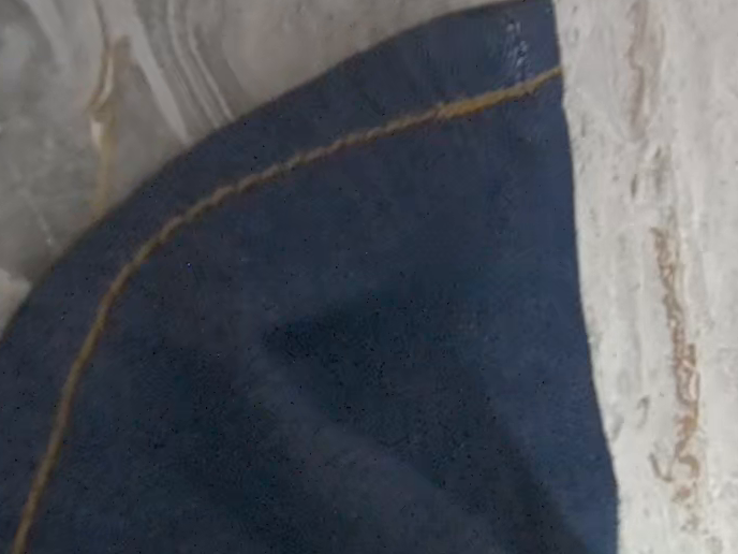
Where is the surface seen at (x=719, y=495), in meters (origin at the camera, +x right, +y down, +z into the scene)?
(0.090, 0.054, 0.187)

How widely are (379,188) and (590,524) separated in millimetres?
85

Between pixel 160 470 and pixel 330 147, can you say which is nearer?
pixel 160 470

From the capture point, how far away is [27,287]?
0.096m

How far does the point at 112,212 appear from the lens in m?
0.103

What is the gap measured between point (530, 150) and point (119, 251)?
0.082 metres

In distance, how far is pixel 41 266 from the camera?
97 mm

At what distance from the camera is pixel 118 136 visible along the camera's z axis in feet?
0.344

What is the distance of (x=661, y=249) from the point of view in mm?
175

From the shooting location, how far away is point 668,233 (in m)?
0.177

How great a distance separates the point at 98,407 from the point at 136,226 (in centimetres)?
2.5

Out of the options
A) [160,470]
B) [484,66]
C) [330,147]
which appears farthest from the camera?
[484,66]

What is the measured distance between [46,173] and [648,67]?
0.432 feet

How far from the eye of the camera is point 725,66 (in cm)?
19.0

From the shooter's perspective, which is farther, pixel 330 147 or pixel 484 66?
pixel 484 66

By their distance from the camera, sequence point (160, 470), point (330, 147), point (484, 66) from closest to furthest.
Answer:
point (160, 470)
point (330, 147)
point (484, 66)

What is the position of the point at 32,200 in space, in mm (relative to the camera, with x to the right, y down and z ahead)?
(-45, -9, 97)

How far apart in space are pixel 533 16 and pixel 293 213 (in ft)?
0.219

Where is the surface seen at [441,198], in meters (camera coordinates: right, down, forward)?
(0.012, -0.012, 0.131)

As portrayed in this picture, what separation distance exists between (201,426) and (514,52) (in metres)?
0.089

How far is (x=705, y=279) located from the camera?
0.185 meters

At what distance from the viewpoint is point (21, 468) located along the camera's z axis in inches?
3.60
